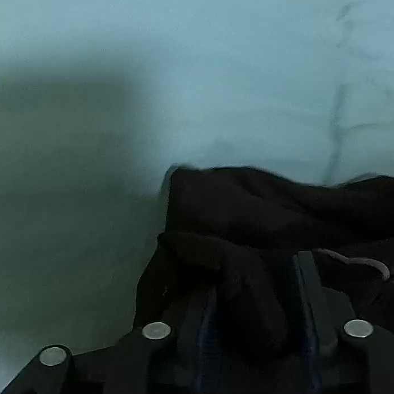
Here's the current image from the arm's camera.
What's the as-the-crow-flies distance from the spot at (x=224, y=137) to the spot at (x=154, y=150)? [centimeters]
3.8 cm.

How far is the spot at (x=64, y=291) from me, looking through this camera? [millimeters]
152 mm.

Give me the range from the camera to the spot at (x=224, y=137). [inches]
6.8 in.

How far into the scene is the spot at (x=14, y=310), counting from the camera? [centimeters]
14.4 cm.

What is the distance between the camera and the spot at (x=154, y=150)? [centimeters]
15.8 cm.

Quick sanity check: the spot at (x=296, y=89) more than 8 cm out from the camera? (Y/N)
Y.

